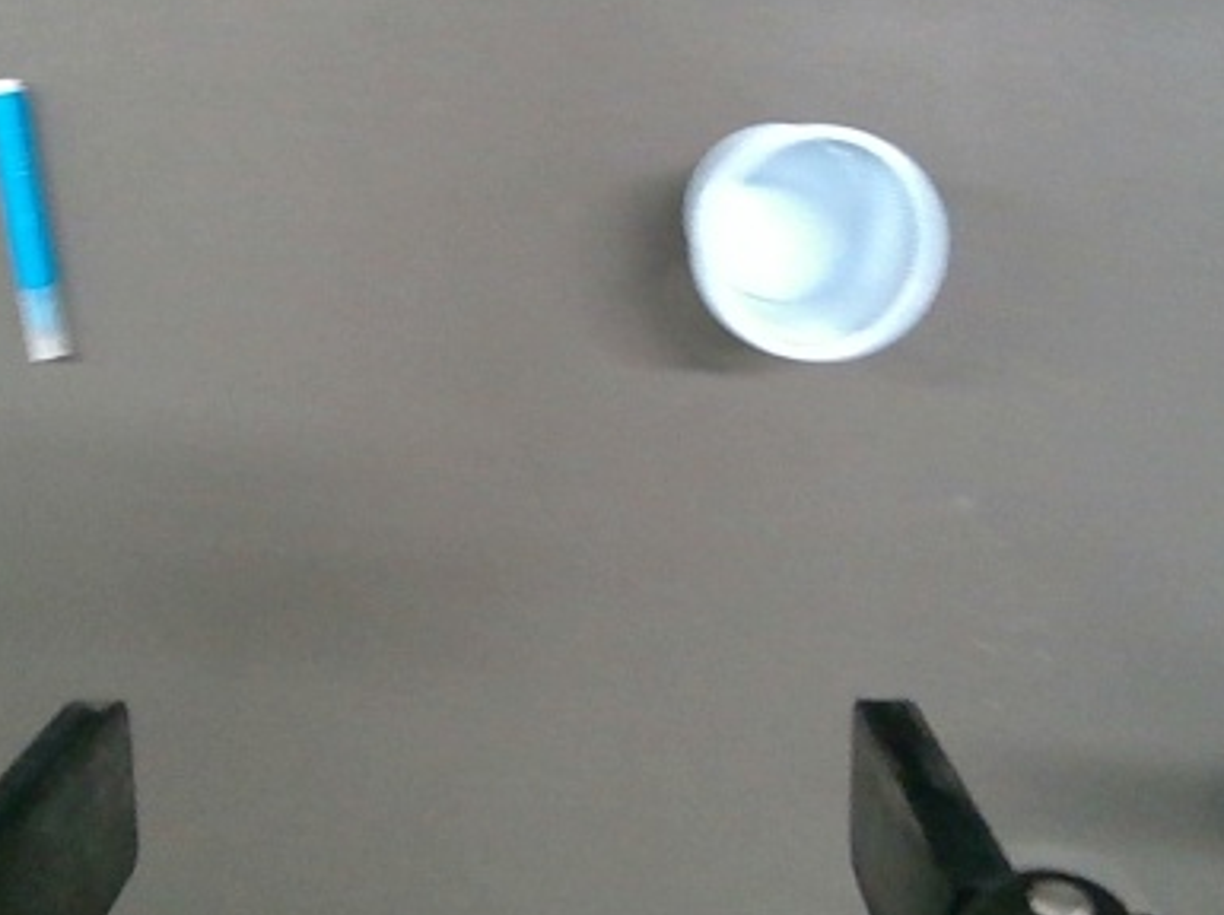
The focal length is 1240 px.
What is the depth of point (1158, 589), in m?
0.58
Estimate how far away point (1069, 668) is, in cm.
59.0
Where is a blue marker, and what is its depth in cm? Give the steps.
Location: (7, 106)
Endpoints: (2, 82), (51, 357)
Apparent span = sqrt((51 - 2)^2 + (357 - 82)^2) = 279 px
True span ≈ 13.3 cm
Distance = focal length * true span / apparent span = 1240 * 13.3 / 279 = 59.1 cm
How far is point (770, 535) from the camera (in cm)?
58.9
